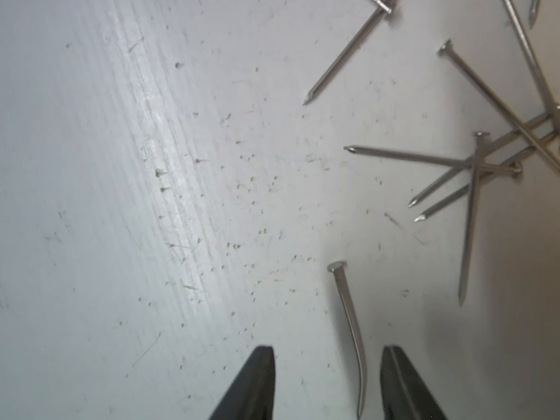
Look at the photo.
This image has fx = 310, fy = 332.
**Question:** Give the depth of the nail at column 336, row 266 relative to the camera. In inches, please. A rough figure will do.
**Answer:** Looks like 5 inches.

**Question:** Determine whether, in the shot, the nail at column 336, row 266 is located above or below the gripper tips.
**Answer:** The nail at column 336, row 266 appears above the gripper tips in the shot.

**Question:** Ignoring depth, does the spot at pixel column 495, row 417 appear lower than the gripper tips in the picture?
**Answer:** Yes.

